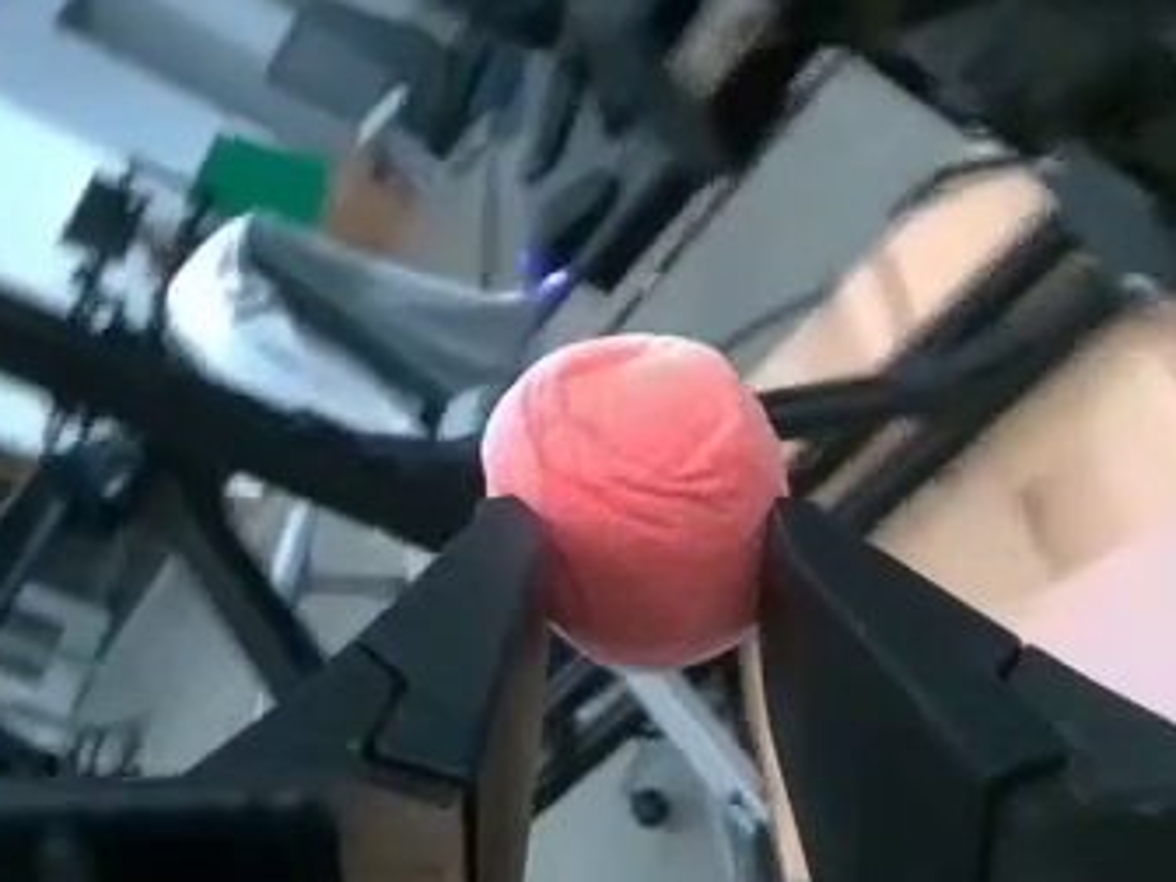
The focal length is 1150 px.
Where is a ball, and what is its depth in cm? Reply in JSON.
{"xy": [635, 453], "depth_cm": 10.4}
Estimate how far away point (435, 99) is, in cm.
375.8
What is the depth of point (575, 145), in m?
1.108
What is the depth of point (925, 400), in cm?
56.5
